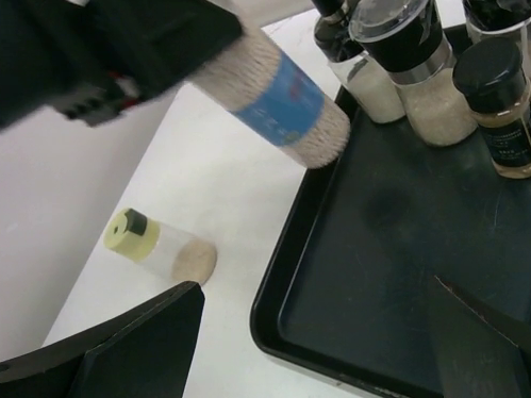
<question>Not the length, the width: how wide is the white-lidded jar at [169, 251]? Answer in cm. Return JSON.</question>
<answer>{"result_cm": 5.1}</answer>
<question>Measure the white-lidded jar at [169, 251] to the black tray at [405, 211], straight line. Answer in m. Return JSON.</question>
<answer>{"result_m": 0.250}</answer>
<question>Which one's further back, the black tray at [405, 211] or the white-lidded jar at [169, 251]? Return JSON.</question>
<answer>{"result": "white-lidded jar"}</answer>
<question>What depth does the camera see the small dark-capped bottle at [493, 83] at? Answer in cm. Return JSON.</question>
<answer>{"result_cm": 24.2}</answer>
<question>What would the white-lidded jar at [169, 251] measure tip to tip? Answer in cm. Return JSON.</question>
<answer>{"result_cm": 11.8}</answer>
